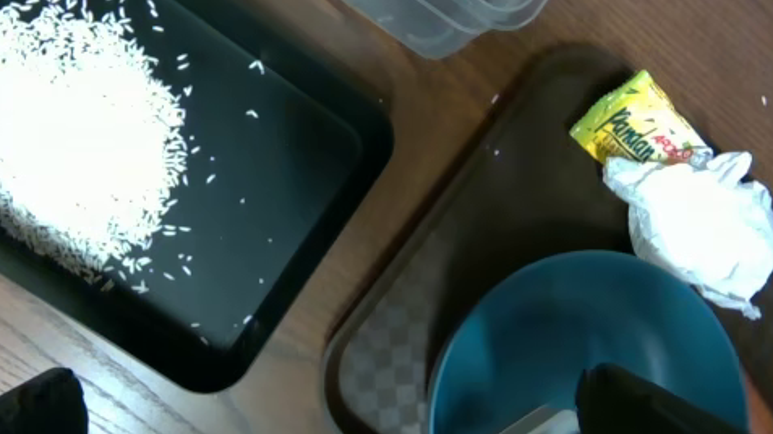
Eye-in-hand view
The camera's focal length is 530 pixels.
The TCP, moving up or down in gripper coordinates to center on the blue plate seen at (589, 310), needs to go 5.4 inches down.
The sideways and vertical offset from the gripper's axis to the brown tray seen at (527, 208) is 5.1 inches right and 3.1 inches down.
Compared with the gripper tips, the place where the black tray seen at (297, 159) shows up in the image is higher.
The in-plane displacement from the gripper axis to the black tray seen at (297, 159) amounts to 0.7 inches left and 1.7 inches down.
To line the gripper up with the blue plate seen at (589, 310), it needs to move 6.7 inches right.
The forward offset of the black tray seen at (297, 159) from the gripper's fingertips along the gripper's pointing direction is 9.2 inches.
